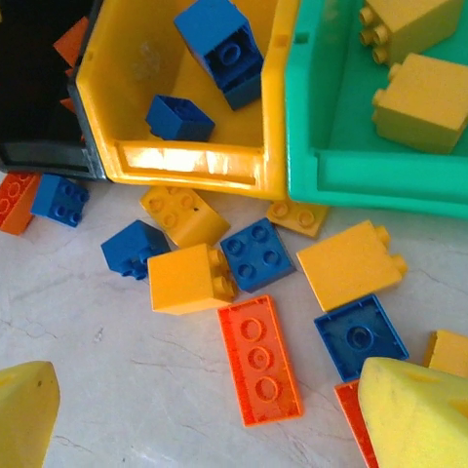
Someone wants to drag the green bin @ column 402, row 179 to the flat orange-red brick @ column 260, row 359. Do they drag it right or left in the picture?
left
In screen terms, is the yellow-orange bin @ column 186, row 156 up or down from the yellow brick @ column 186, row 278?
up
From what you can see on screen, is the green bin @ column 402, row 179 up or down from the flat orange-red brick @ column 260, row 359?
up
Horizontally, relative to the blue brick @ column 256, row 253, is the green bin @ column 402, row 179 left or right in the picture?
right
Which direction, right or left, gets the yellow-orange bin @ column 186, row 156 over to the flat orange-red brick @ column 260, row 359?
right
